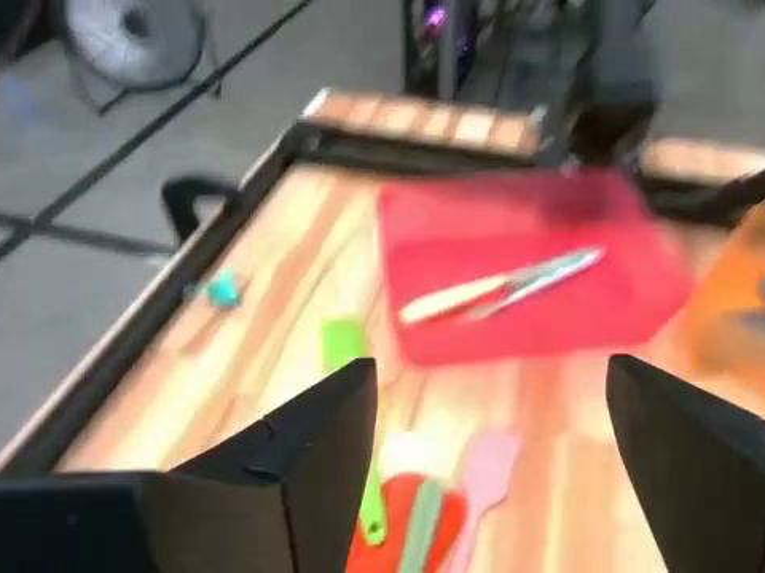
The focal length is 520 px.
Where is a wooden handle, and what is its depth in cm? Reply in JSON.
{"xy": [437, 303], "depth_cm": 48.6}
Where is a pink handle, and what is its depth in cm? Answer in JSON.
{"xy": [469, 535], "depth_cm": 35.4}
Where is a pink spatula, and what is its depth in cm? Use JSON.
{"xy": [493, 446], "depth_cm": 40.2}
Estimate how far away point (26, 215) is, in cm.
186.5
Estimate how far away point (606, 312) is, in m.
0.494
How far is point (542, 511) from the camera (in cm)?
36.9
